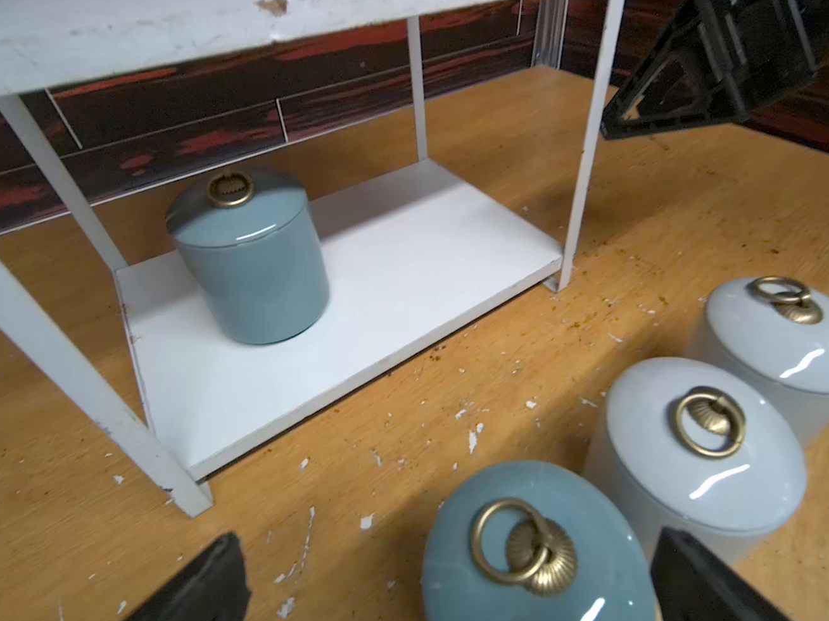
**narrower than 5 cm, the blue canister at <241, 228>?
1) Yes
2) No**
2)

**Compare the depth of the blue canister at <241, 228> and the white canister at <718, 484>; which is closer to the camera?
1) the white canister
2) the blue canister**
1)

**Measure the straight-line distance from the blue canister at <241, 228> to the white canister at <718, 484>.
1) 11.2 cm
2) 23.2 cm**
2)

